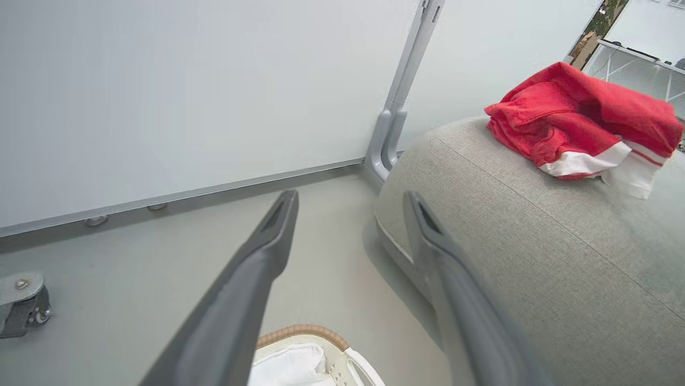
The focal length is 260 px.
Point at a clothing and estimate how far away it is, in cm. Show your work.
Pixel: (583, 121)
Opposite edges: (562, 178), (599, 79)
Span in pixels = √((599 - 562)² + (178 - 79)²) = 106 px
True span ≈ 14.0 cm
Depth = focal length · true span / span in pixels = 260 · 14.0 / 106 = 34.3 cm
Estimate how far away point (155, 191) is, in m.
0.493
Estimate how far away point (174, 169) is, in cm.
48.8
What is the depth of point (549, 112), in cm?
35.6
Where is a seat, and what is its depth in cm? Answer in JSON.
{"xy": [535, 251], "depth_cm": 32.7}
